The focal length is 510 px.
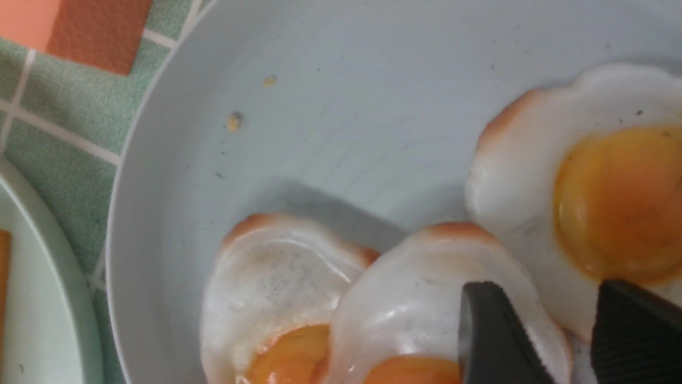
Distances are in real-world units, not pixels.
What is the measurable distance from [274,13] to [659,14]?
101 millimetres

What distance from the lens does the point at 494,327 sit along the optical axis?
9.3 cm

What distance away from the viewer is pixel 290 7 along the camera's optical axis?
0.485 ft

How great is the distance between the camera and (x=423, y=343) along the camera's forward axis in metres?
0.13

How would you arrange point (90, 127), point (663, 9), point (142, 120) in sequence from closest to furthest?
point (663, 9)
point (142, 120)
point (90, 127)

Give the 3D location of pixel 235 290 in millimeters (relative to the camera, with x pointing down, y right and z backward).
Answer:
(30, -32, -153)

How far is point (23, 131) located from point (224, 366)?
10.5cm

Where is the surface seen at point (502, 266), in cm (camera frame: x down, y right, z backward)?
(1.9, 4.2, -13.1)

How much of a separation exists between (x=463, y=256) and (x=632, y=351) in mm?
48

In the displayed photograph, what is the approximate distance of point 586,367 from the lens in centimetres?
13.9

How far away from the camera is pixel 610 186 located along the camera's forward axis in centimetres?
13.0

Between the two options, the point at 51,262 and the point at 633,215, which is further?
the point at 51,262

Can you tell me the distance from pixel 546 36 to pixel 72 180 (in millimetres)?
153

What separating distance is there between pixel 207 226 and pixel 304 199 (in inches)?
1.31

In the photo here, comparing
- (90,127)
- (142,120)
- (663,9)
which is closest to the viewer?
(663,9)

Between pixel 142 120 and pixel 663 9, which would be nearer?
pixel 663 9

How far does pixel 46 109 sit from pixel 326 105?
98 millimetres

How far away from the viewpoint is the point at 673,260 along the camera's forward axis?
12.8 cm

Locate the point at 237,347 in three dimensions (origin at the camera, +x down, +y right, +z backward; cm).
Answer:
(4.7, -3.1, -15.4)

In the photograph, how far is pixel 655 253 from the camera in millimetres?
129

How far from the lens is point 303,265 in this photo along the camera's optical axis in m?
0.15

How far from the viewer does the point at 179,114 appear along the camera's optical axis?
15.3 cm

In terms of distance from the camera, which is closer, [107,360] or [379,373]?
[379,373]
